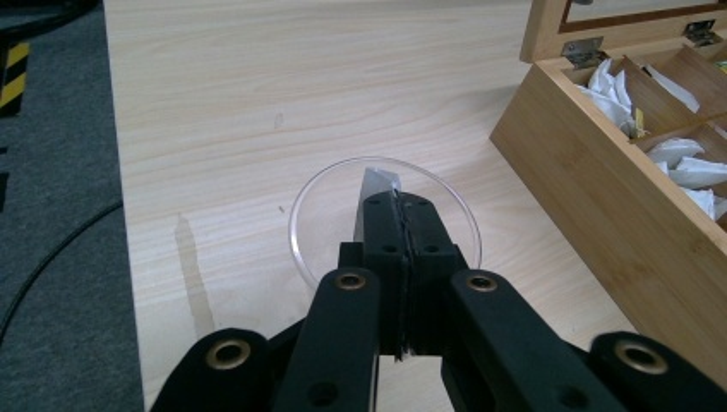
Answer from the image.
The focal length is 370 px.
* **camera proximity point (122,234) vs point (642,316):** Point (642,316)
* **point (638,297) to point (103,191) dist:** 1134 mm
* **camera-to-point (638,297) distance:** 227 mm
